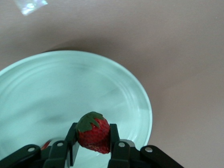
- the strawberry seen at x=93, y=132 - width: 2.9 centimeters
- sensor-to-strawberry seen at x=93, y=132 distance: 13.0 centimeters
